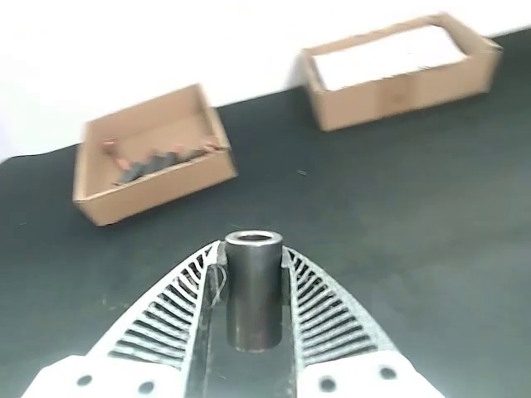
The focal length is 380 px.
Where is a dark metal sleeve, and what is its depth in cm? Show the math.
Position in the image: (253, 290)
Edges: (253, 230), (253, 351)
Apparent size = 351 - 230 = 121 px
True size ≈ 4.0 cm
Depth = focal length × true size / apparent size = 380 × 4.0 / 121 = 12.6 cm
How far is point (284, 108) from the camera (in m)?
0.48
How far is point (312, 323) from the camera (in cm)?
9.5
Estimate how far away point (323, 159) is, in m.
0.40
